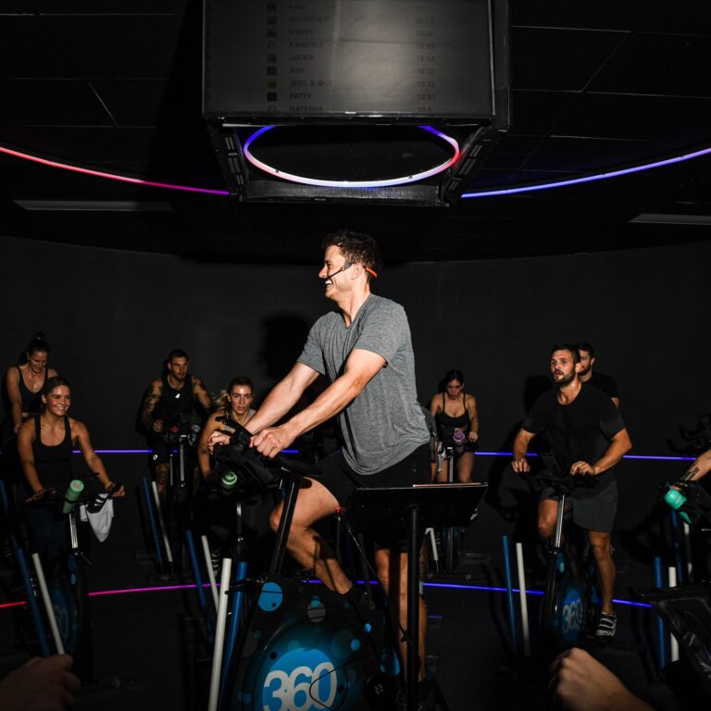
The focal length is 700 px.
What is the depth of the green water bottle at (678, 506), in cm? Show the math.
Edge pixels: (663, 494), (691, 522)
Real span ≈ 15.7 cm
Apparent span = √((691 - 663)² + (522 - 494)²) = 40 px
Distance = focal length · real span / apparent span = 700 · 15.7 / 40 = 274.8 cm
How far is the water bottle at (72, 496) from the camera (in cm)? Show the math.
Edge pixels: (79, 479), (64, 514)
Real span ≈ 19.0 cm
Apparent span = √((79 - 64)² + (514 - 479)²) = 38 px
Distance = focal length · real span / apparent span = 700 · 19.0 / 38 = 350.0 cm
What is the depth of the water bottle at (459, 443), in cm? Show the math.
Edge pixels: (456, 428), (459, 455)
Real span ≈ 24.0 cm
Apparent span = √((459 - 456)² + (455 - 428)²) = 27 px
Distance = focal length · real span / apparent span = 700 · 24.0 / 27 = 622.2 cm
